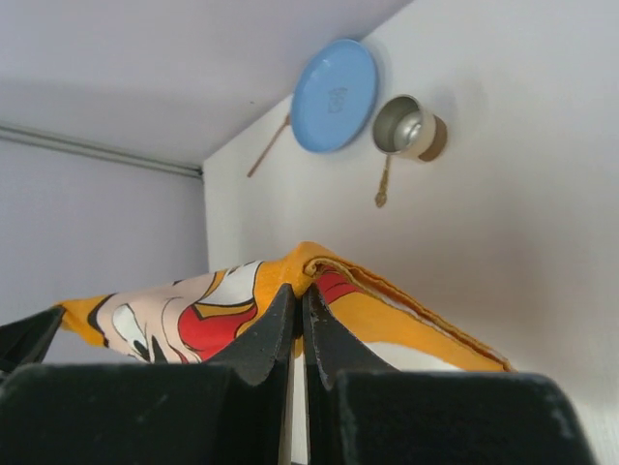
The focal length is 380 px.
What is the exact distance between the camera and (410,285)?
0.542 meters

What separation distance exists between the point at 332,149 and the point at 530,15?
1.076 ft

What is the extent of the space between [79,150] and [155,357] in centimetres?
76.9

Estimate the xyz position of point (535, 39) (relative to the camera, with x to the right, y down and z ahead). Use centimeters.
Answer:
(27.2, -23.6, 45.1)

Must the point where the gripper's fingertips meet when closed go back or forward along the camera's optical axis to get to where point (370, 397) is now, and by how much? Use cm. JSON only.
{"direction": "back", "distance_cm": 11.7}

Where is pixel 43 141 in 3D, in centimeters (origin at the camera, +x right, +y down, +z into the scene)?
(-57.9, -20.4, 81.4)

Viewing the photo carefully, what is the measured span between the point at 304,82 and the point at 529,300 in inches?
21.02

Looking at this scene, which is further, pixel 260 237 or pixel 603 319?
pixel 260 237

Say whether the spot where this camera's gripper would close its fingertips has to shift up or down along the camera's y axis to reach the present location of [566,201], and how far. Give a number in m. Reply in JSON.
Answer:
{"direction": "up", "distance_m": 0.058}

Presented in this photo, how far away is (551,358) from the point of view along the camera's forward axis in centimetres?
41.0

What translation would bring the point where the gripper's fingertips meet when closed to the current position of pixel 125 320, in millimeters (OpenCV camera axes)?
(-154, 52, 174)

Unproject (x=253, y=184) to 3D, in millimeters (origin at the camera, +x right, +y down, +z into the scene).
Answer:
(-124, -114, 846)

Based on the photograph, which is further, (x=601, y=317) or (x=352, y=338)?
(x=601, y=317)

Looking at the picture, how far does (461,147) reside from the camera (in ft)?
1.657

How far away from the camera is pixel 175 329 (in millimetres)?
241

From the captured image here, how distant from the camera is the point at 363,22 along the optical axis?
2.059 feet

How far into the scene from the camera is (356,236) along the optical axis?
623mm

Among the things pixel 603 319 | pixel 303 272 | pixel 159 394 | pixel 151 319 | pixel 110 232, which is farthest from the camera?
pixel 110 232

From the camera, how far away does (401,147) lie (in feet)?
1.760

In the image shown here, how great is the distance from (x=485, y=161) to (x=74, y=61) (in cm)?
66.9

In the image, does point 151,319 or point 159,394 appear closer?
point 159,394

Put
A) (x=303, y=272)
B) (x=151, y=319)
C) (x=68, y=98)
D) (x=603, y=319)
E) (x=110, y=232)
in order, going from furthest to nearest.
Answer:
(x=110, y=232), (x=68, y=98), (x=603, y=319), (x=151, y=319), (x=303, y=272)

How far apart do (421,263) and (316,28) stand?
42.1cm

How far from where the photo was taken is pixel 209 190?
990 mm

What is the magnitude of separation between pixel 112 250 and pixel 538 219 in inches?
33.42

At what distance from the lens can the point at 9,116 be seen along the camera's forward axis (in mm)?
753

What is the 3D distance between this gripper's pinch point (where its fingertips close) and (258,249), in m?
0.671
